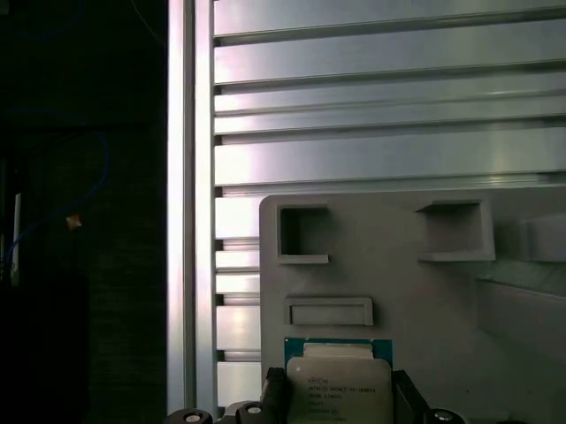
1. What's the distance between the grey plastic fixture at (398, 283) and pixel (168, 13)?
Just about 10.5 inches.
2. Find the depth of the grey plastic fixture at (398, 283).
Close to 9.3 inches.
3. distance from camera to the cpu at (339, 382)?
About 4.9 inches.
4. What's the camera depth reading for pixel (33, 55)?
Maybe 49.5 inches.
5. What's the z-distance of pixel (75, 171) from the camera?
Somewhere near 47.1 inches.
